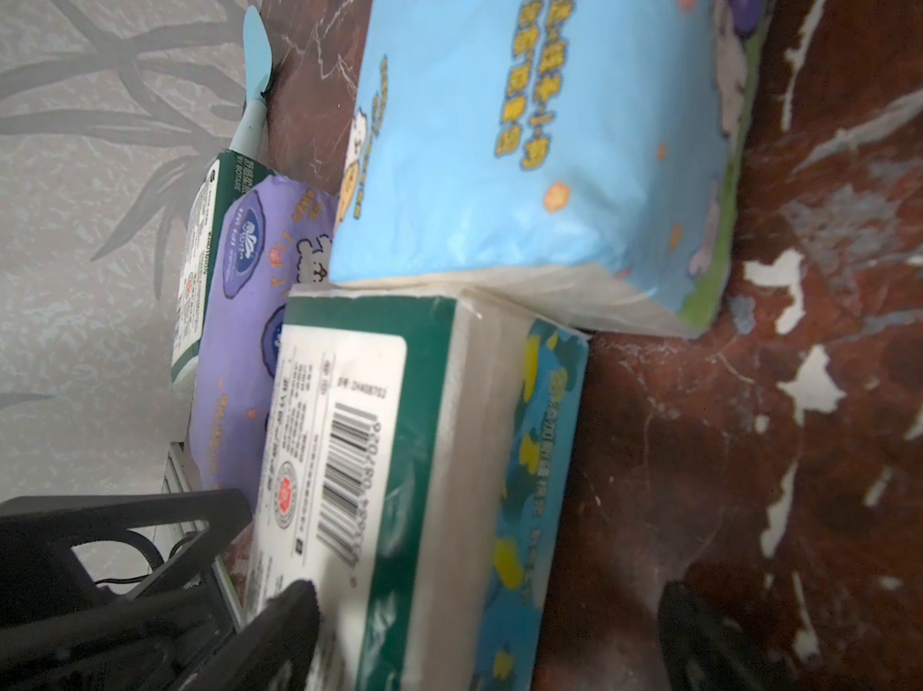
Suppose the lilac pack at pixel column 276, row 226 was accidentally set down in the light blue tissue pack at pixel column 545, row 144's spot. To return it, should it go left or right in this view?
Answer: Left.
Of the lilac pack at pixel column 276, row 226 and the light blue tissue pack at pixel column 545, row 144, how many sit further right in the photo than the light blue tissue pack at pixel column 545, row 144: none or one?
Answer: None.
